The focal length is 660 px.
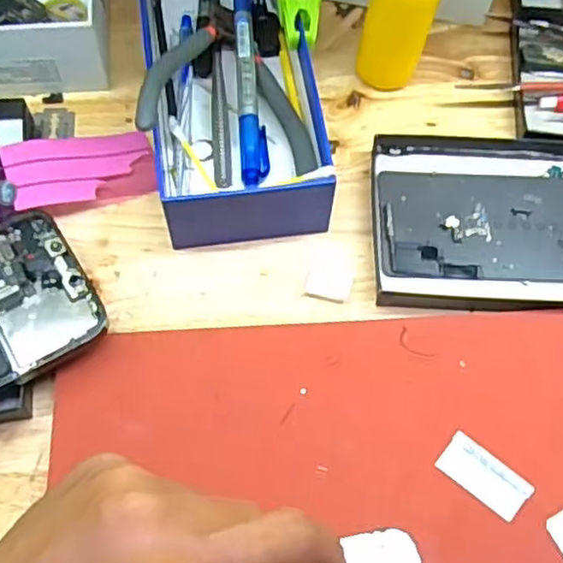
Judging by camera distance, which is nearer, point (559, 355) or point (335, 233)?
point (559, 355)

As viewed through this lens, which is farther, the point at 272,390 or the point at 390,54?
the point at 390,54

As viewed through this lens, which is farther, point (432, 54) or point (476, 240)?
point (432, 54)

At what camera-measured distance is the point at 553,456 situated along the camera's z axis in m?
0.281

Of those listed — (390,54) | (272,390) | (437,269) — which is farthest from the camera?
(390,54)

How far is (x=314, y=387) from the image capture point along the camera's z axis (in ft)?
0.975

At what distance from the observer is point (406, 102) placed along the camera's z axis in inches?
15.15

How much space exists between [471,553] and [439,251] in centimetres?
14.6

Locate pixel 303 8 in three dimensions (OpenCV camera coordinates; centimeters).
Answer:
(1.1, -13.8, 34.4)

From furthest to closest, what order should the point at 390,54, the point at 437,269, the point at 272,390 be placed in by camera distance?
the point at 390,54
the point at 437,269
the point at 272,390

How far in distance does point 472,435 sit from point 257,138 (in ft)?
0.614

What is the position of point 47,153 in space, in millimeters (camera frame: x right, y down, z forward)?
(-120, -65, 347)

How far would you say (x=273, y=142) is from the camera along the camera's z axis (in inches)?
14.33

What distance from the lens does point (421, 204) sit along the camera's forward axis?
0.349 meters

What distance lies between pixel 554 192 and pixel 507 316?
84mm

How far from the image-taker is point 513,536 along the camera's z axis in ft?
0.876

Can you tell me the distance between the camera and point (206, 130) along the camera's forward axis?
37.0cm

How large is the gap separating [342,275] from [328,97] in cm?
11.8

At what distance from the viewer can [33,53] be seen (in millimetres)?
360

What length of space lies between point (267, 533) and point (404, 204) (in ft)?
0.670

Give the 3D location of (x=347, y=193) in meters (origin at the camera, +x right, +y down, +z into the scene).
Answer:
(0.036, -0.046, 0.353)

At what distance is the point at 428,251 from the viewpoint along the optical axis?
335 millimetres

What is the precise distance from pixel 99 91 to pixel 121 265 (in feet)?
0.375
